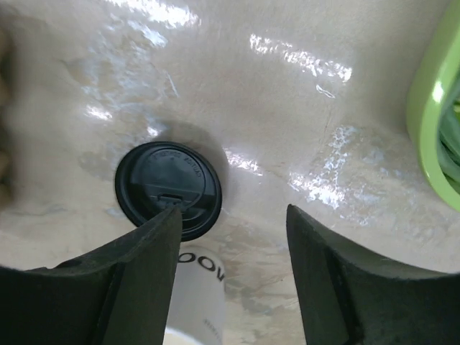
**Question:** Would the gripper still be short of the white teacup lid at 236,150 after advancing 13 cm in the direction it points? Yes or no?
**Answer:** I'd need a view that shows the white teacup lid, and this one doesn't.

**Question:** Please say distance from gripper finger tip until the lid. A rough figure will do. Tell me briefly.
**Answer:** Right now, the lid is 12 cm from the gripper tips.

